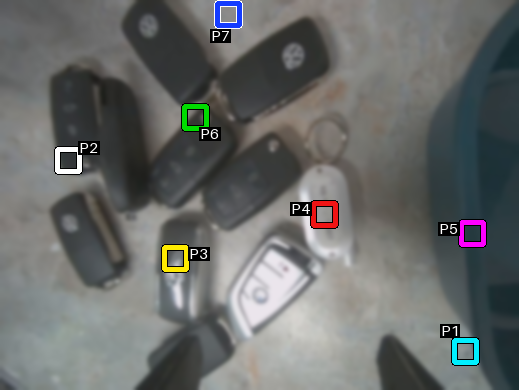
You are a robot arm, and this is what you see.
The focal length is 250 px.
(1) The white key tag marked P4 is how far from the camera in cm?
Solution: 15.0 centimeters
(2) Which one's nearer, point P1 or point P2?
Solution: point P1
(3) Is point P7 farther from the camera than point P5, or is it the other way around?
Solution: point P7
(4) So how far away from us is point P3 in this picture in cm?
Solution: 17.8 centimeters
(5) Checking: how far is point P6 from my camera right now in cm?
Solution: 16.8 centimeters
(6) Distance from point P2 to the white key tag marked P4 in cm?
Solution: 18.2 centimeters
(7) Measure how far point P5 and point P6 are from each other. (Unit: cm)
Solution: 15.7 centimeters
